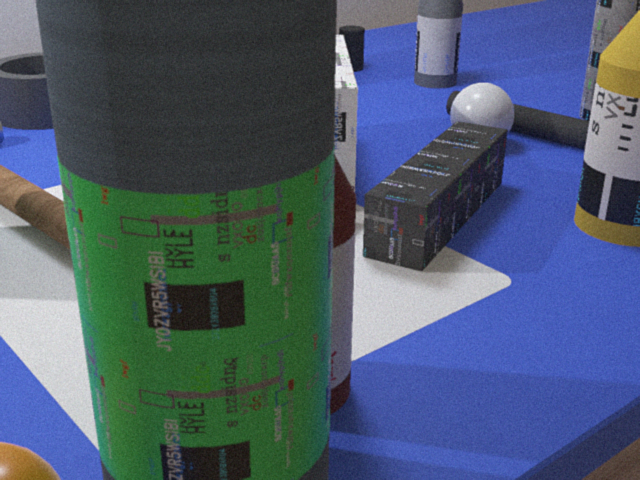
Question: Is the ball located at (483, 106) less than 100cm from the camera?
A: Yes
B: No
Answer: A

Question: Is the cylinder located at (354, 45) less than 50cm from the camera?
A: No
B: Yes
Answer: A

Question: Is the spot at (176, 103) less than 9.6cm from the camera?
A: Yes
B: No
Answer: B

Question: Is the spot at (83, 401) less than 16cm from the camera?
A: Yes
B: No
Answer: B

Question: Is the spot at (237, 250) less than 60cm from the camera?
A: Yes
B: No
Answer: A

Question: Is the box located at (433, 195) less than 80cm from the camera?
A: No
B: Yes
Answer: B

Question: the depth at the spot at (510, 22)?
A: 227.5cm
B: 34.5cm
C: 121.3cm
D: 64.7cm
Answer: C

Question: Check whether the spot at (358, 198) lies at a greater depth than the spot at (290, 146).
A: No
B: Yes
Answer: B

